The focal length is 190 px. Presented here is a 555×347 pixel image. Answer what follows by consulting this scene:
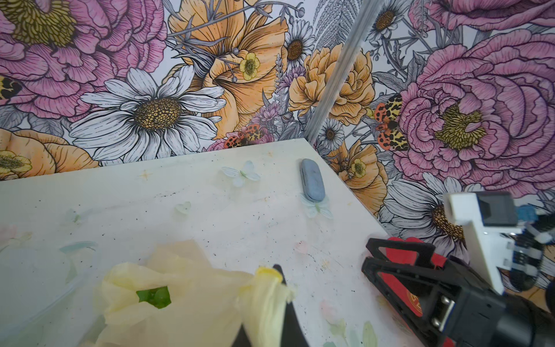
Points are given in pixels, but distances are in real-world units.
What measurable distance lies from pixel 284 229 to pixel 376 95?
0.478m

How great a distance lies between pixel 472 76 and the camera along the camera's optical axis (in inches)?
17.05

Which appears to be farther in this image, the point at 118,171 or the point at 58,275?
the point at 118,171

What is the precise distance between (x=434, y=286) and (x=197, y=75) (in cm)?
52.7

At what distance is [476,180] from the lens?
1.501ft

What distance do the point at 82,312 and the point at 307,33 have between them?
0.722 meters

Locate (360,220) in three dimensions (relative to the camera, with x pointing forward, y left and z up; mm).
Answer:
(589, -271, -152)

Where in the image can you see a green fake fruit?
[155, 295]

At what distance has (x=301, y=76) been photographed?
62.6 cm

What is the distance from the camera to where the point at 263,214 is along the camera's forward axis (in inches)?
20.14

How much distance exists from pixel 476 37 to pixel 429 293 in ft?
1.728

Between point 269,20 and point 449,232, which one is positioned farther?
point 449,232

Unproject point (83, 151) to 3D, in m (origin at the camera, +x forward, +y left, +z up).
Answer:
(0.443, 0.426, 0.034)

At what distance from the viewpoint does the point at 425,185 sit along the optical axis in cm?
54.5

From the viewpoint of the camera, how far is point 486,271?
183 millimetres

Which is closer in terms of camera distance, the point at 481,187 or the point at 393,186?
the point at 481,187

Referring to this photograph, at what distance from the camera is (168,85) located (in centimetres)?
44.5

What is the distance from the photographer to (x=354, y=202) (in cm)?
63.5
